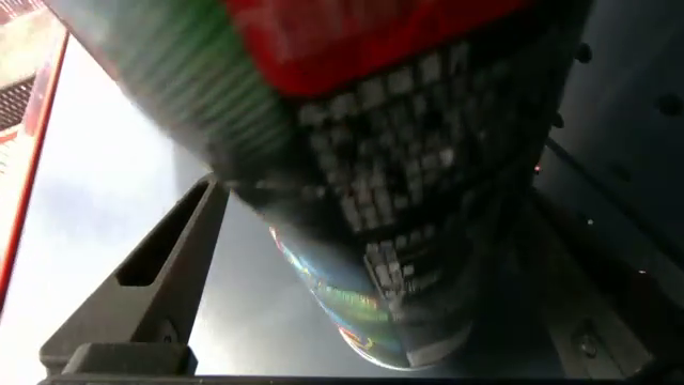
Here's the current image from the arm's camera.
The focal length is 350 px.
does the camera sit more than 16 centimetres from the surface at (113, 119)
yes

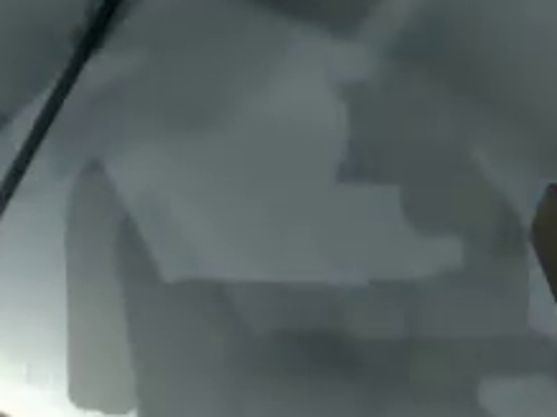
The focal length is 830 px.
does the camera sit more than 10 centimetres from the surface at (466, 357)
yes

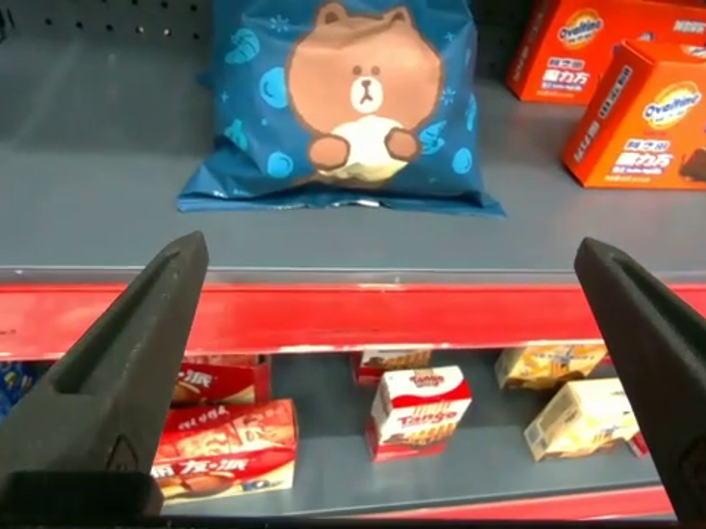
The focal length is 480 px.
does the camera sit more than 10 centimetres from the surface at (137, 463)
no

